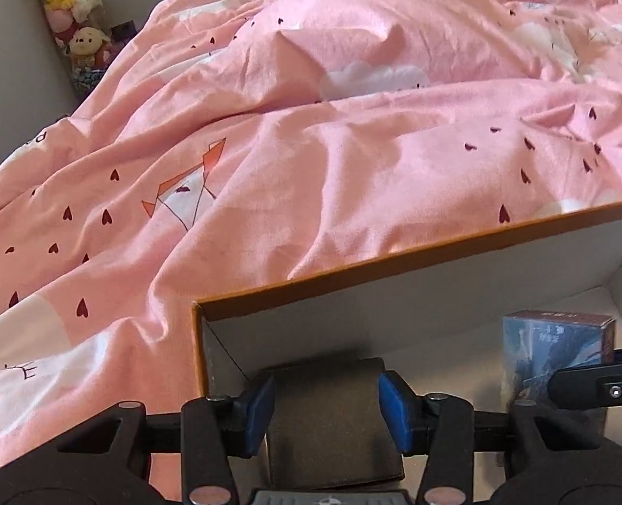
1. The spot at pixel [360, 332] or the dark case at [336, 428]: which one is nearer the camera?
the dark case at [336, 428]
2. The orange-rimmed box at [434, 248] or the spot at pixel [259, 164]: which one is nearer the camera?
the orange-rimmed box at [434, 248]
3. The spot at pixel [155, 13] or the spot at pixel [147, 142]: which one is nearer the camera?
the spot at pixel [147, 142]
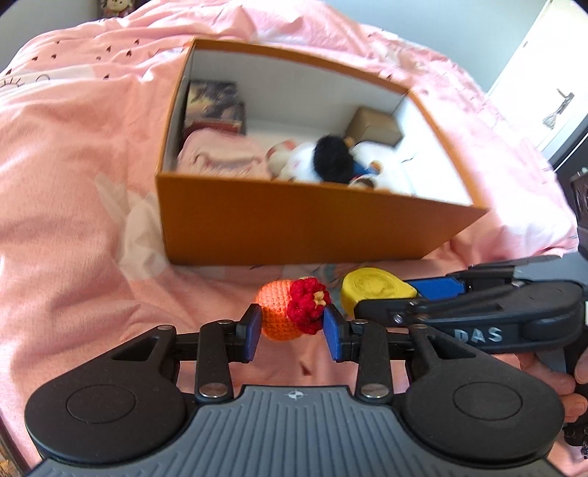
4. The red flower at [290, 312] or the open orange cardboard box at [294, 219]: which one is nearer the camera?
the red flower
5. The spot at pixel [184, 326] or the spot at pixel [329, 162]: which one is nearer the camera?
the spot at pixel [184, 326]
6. The spot at pixel [232, 346] or the pink bedspread at [73, 184]: which one is nearer the camera?
the spot at pixel [232, 346]
